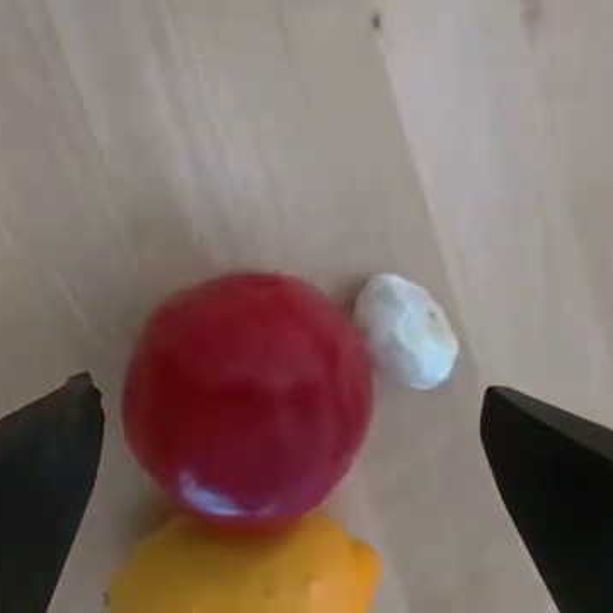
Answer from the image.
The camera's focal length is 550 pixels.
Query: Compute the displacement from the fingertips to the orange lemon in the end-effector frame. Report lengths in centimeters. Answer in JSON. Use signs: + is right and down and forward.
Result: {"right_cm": -1.2, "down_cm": 5.9, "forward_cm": 1.5}
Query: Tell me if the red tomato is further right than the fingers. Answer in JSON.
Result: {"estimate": false}
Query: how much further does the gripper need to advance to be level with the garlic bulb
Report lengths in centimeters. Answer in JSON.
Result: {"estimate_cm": 4.5}
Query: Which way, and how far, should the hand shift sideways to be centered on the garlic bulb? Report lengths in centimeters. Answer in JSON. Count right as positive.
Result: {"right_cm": 3.3}
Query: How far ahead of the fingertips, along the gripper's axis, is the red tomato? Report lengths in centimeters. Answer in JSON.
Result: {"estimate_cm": 1.0}
